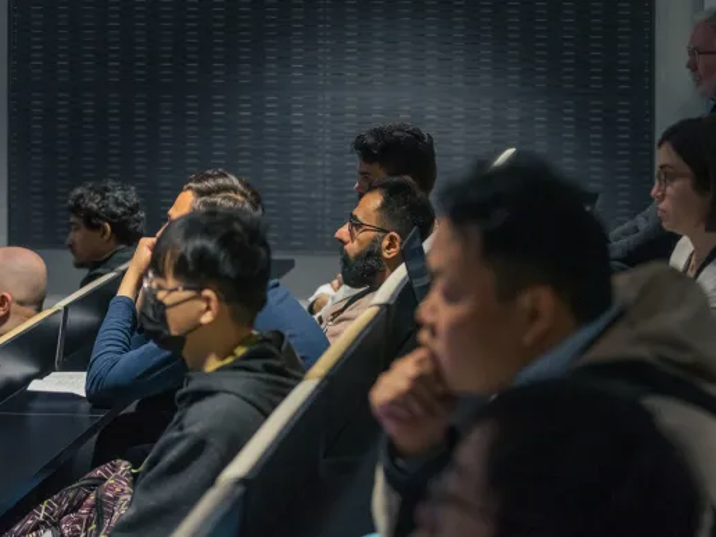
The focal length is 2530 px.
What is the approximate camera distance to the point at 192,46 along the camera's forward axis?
11.5 meters

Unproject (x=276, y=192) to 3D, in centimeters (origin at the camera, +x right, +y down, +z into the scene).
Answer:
(-37, -35, 1163)

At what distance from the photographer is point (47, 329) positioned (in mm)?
7546

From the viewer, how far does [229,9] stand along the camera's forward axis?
11455 millimetres

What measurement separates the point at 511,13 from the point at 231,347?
6999 millimetres

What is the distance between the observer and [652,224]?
5.87m

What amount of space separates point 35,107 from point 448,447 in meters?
9.40

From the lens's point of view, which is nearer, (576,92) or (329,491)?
(329,491)

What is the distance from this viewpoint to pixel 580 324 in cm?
253

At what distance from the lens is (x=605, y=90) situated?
11254mm

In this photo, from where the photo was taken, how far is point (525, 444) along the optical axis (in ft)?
4.62

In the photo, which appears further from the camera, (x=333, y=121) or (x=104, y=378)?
(x=333, y=121)

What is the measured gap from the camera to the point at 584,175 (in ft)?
37.0

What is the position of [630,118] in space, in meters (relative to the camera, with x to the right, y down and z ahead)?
(1.21, -0.67, 11.25)

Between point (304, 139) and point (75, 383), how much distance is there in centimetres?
410

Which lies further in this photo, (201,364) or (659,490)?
(201,364)

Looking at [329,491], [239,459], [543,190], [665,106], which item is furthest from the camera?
[665,106]

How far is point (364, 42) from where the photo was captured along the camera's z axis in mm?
11422

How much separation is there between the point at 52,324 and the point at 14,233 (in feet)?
14.4

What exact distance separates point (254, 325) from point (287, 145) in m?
6.74

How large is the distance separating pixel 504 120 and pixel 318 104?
847 mm

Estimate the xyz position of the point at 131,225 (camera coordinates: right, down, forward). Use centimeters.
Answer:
(-81, -15, 902)

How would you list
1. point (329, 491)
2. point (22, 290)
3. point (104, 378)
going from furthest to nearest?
1. point (22, 290)
2. point (104, 378)
3. point (329, 491)
